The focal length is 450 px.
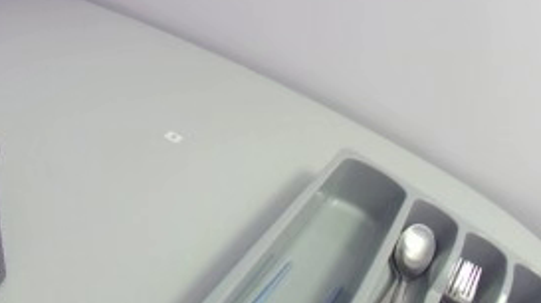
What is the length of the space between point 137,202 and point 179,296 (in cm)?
10.7

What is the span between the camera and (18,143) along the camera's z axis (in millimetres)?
405

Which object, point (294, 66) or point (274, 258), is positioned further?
point (294, 66)

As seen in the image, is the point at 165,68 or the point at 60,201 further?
the point at 165,68

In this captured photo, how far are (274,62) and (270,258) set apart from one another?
0.43m

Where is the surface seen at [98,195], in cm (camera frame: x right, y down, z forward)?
(-15.5, 3.7, 38.4)

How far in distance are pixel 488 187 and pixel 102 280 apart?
586mm

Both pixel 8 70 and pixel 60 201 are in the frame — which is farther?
pixel 8 70

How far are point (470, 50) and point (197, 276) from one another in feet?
1.61

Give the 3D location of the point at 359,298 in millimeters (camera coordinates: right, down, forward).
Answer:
(66, 106, 313)

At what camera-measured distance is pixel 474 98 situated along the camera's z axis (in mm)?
615

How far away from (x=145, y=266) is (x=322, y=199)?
0.19 metres

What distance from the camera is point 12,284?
10.96 inches

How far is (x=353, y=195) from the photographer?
0.48 m

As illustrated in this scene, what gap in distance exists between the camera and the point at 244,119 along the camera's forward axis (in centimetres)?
58.1

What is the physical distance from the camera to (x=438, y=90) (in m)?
0.63

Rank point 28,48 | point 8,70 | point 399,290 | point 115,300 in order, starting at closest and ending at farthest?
1. point 115,300
2. point 399,290
3. point 8,70
4. point 28,48

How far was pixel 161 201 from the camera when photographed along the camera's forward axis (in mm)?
406

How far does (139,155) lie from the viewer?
0.45 m

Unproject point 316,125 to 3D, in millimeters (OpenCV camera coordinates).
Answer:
(64, -37, 634)

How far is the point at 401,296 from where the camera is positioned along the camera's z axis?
392 millimetres

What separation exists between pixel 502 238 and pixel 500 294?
20.4 centimetres

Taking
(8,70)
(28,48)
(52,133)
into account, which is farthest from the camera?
(28,48)
